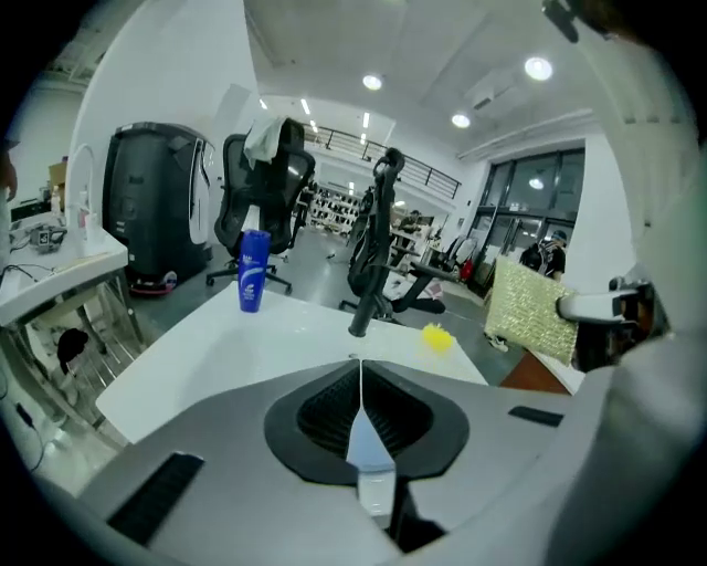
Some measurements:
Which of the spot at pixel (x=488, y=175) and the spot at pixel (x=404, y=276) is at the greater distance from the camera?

spot at pixel (x=488, y=175)

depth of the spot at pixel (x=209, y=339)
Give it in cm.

23.1

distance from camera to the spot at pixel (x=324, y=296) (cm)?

153.5

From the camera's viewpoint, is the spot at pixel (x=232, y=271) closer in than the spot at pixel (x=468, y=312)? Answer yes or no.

yes

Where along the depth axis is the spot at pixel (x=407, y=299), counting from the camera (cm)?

81.2

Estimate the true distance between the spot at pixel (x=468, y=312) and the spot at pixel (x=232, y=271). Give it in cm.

339.3

